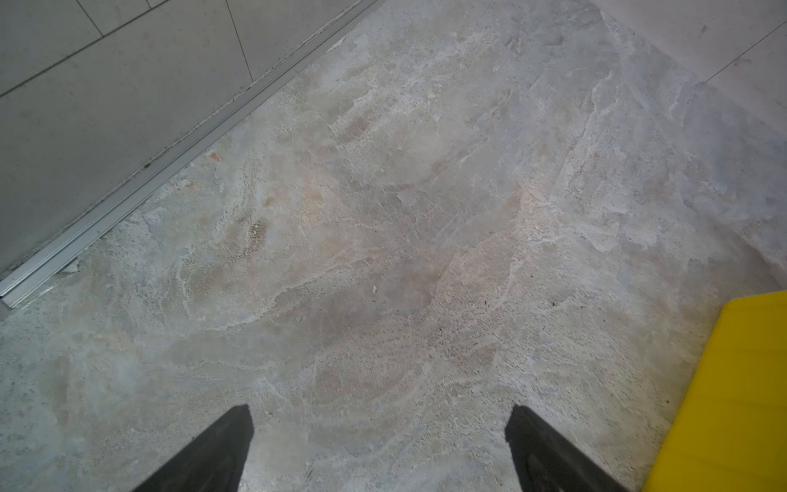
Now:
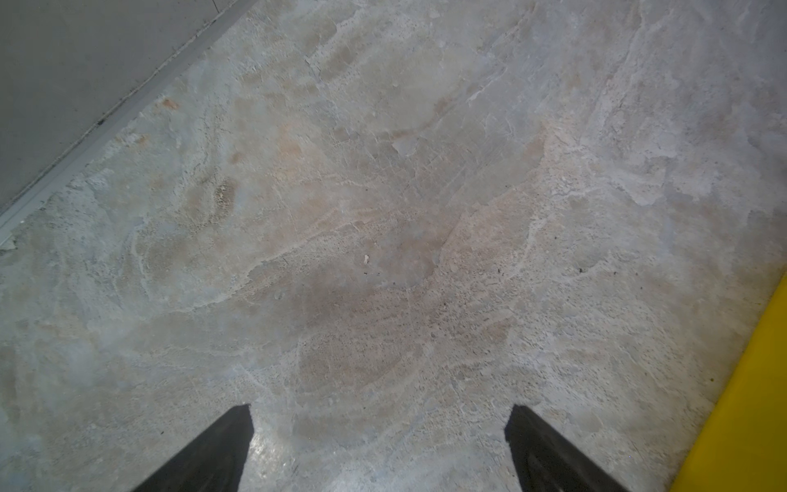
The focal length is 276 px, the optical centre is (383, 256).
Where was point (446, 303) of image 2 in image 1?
[442, 328]
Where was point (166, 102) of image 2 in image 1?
[213, 155]
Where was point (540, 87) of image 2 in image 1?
[516, 154]
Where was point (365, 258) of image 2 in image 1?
[374, 289]
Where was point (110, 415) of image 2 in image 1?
[147, 421]
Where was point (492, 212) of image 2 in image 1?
[479, 253]
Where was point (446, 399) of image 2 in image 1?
[441, 414]
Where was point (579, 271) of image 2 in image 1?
[552, 304]
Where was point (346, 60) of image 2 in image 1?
[361, 127]
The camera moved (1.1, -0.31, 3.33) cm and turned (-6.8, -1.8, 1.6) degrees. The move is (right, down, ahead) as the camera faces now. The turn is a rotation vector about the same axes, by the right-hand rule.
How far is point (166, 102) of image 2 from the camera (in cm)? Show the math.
Same point in image 1: (213, 155)
Lens distortion: small, but non-square pixels can throw off triangulation
Depth by eye ≈ 17.7 cm
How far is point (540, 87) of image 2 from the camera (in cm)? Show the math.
Same point in image 1: (516, 154)
Lens distortion: small, but non-square pixels can throw off triangulation
Depth by eye ≈ 21.0 cm
